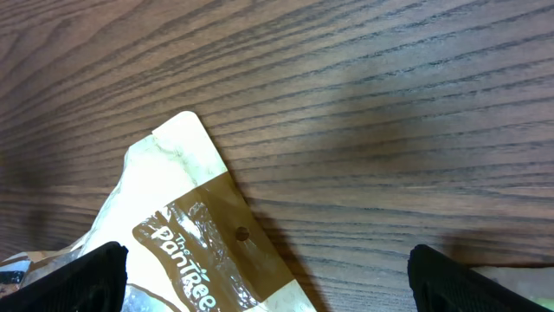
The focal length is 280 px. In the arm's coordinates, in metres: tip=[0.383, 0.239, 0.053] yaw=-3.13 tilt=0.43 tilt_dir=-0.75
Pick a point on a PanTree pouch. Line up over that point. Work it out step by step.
PanTree pouch: pixel (206, 265)
Spot straight below the gripper: (309, 204)
Gap right in the image ≈ -0.049 m
Gap up in the image ≈ -0.031 m
Image right, in the arm's axes = (cos(yaw), sin(yaw)) = (cos(-3.13), sin(-3.13)) = (-1.000, -0.012)
Image up, in the arm's axes = (-sin(yaw), cos(yaw)) = (0.012, -1.000)
Move = gap right × image right + gap up × image up = -0.049 × (-1.000, -0.012) + (-0.031) × (0.012, -1.000) = (0.049, 0.032) m
Target = tip + move = (0.383, 0.239) + (0.049, 0.032) = (0.432, 0.271) m
Distance to move = √(0.049² + 0.032²) = 0.059 m
Lined up before moving (within 0.02 m)? 0.059 ≥ 0.02, so no
